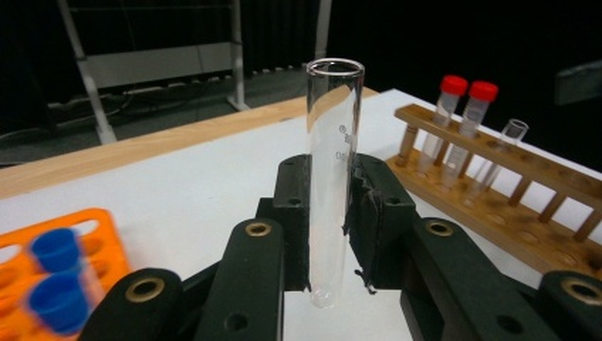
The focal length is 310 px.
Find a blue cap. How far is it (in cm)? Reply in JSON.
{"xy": [57, 301], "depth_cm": 10.6}
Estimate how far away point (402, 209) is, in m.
0.071
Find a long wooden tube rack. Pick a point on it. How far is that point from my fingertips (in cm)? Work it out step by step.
Where the fingertips would meet: pixel (327, 191), depth ≈ 11.4 cm
Long wooden tube rack: pixel (553, 246), depth ≈ 28.2 cm
Forward = object depth − fingertip depth = 28.2 − 11.4 = 16.8 cm
Right of the fingertips ≈ 22.3 cm
Down from the fingertips ≈ 6.2 cm
Distance = √(forward² + right² + down²) = √(16.8² + 22.3² + 6.2²) = 28.6 cm
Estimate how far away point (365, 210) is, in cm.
8.1
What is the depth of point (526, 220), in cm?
30.9
